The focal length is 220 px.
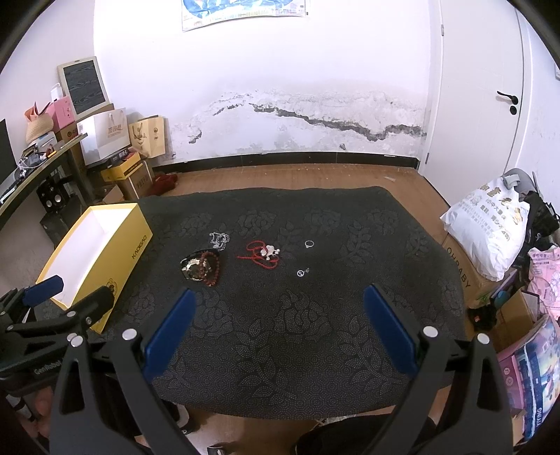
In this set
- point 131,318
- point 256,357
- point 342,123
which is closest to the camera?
point 256,357

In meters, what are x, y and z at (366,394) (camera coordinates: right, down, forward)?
(0.123, 0.243, 0.225)

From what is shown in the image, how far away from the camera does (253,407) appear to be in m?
0.223

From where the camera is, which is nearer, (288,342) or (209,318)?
(288,342)

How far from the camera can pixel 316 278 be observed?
393mm

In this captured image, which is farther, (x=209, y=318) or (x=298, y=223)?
(x=298, y=223)

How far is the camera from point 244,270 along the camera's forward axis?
1.363 feet

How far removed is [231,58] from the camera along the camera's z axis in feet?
3.799

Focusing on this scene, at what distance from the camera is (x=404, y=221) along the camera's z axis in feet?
1.640

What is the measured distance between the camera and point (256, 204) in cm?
57.6

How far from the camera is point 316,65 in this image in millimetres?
1203

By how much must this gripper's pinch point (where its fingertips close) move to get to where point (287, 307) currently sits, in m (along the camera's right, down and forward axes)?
(0.008, 0.099, 0.221)

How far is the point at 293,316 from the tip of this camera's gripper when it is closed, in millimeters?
237

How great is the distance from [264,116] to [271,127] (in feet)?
0.362

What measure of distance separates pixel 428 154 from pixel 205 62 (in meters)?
1.952

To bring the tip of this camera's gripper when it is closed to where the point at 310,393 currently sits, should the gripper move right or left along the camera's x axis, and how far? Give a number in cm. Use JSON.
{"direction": "right", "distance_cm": 3.9}

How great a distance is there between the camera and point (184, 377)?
9.86 inches

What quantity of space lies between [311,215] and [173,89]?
5.236 ft

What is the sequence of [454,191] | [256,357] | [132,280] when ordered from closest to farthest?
[256,357] → [132,280] → [454,191]

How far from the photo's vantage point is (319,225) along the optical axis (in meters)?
0.504

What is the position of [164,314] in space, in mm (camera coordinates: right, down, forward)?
(-52, 38, 78)

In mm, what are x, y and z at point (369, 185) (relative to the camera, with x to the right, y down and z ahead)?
(637, -320, 1460)

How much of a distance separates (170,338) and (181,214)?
0.548 metres

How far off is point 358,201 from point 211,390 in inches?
22.13

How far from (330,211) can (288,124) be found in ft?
4.108

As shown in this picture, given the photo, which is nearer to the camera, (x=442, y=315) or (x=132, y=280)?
(x=442, y=315)

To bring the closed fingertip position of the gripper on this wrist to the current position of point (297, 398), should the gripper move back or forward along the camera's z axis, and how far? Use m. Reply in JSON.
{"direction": "forward", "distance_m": 0.104}
